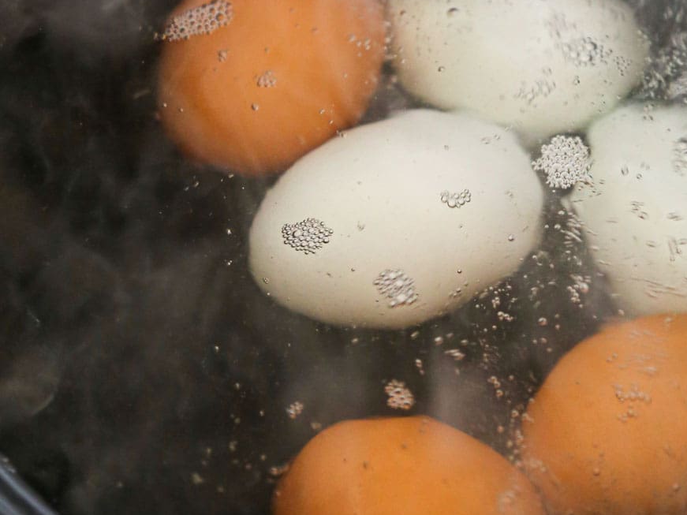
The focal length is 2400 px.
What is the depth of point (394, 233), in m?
0.45
